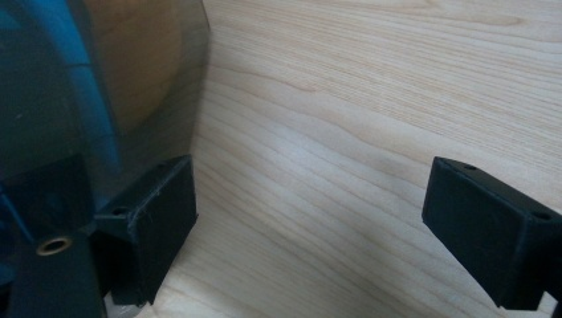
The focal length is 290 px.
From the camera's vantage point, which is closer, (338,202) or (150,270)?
(150,270)

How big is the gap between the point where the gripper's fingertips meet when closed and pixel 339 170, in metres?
0.034

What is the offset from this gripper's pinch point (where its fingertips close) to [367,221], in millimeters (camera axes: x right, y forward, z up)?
(30, 15, -21)

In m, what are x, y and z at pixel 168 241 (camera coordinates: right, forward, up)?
(-0.030, 0.078, -0.023)

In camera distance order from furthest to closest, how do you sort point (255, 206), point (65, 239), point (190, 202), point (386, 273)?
1. point (255, 206)
2. point (386, 273)
3. point (190, 202)
4. point (65, 239)

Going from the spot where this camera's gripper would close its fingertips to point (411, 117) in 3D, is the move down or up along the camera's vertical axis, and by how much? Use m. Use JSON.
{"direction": "up", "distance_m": 0.028}

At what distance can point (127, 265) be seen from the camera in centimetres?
6.4

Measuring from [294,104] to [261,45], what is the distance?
55mm

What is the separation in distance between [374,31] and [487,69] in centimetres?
6.7

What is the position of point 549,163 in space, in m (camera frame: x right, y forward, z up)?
(0.120, 0.127, -0.002)

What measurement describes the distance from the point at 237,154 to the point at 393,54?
0.354ft

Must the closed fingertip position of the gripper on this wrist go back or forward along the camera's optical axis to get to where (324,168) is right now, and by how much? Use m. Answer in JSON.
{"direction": "forward", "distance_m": 0.029}

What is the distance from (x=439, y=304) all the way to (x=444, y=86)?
10.8 cm

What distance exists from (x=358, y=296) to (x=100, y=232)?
0.096m

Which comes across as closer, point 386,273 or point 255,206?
point 386,273

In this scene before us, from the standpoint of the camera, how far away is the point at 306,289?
0.387ft

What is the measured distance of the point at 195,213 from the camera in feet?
0.317

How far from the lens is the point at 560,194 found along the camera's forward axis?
4.77 inches

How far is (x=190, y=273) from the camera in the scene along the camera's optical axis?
128mm

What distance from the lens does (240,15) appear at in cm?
20.7

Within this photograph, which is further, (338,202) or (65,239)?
(338,202)

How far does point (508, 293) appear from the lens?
66 mm

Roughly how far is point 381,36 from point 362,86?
42 millimetres

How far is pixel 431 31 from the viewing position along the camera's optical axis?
17.4 cm

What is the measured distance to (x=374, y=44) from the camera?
17.5 cm

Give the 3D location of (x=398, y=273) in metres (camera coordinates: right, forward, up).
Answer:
(0.048, 0.116, -0.047)

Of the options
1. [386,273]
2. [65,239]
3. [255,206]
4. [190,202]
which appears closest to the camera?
[65,239]
